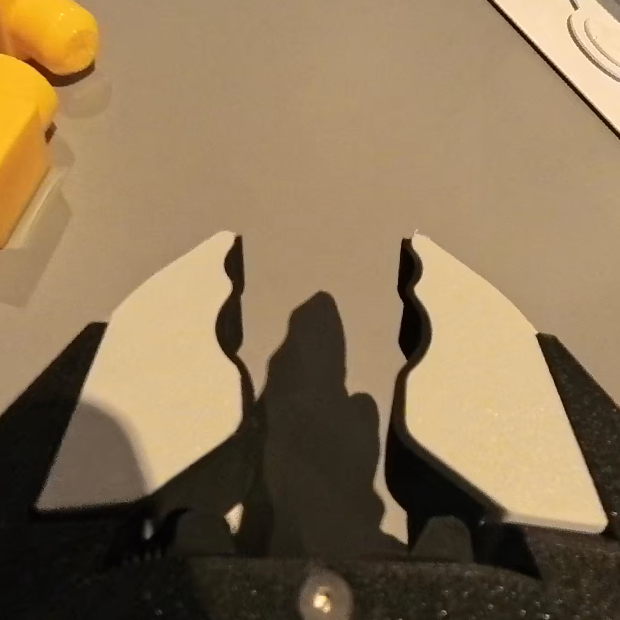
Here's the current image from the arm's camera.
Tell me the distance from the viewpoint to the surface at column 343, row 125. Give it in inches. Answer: 9.1in
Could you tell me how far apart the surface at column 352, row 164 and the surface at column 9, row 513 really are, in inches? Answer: 7.6in
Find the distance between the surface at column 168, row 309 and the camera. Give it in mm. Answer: 94mm
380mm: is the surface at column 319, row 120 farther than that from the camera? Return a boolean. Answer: false
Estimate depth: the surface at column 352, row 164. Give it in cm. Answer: 22.2cm
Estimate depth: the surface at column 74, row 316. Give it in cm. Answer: 15.5cm
